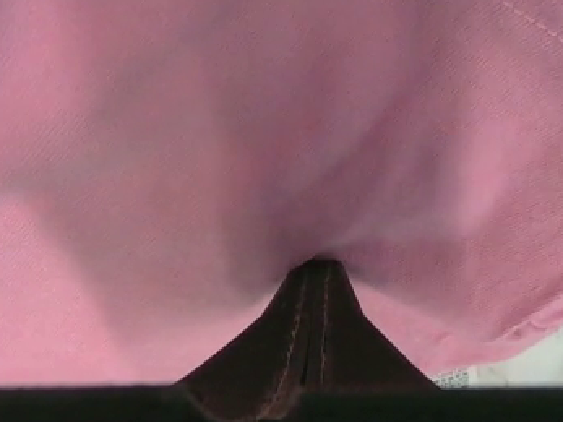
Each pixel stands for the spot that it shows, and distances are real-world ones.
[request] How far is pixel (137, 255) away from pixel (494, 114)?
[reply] About 7.6 centimetres.
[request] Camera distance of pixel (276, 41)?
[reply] About 10.4 centimetres.
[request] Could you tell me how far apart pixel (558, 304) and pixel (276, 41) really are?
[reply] About 8.5 centimetres.
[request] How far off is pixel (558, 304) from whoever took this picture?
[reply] About 13.6 centimetres.
